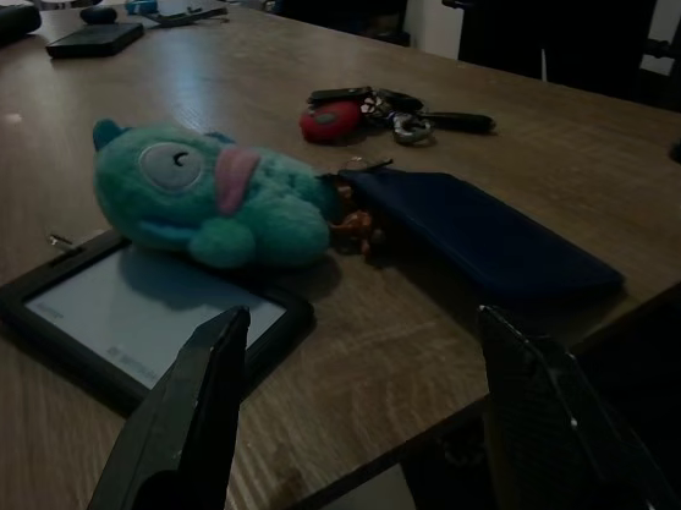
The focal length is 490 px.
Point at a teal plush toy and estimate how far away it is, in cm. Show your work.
Location: (212, 197)
Edges: (94, 164), (328, 235)
Span in the image = sqrt((328 - 94)^2 + (235 - 164)^2) = 245 px
Actual span: about 9.5 cm
Depth = focal length * actual span / span in the image = 490 * 9.5 / 245 = 19.0 cm
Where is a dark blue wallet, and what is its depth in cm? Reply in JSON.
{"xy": [479, 239], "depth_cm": 19.3}
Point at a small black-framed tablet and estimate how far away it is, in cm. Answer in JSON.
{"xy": [144, 313], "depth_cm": 17.9}
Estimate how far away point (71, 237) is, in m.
0.23
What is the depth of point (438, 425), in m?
0.15
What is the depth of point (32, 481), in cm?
13.1
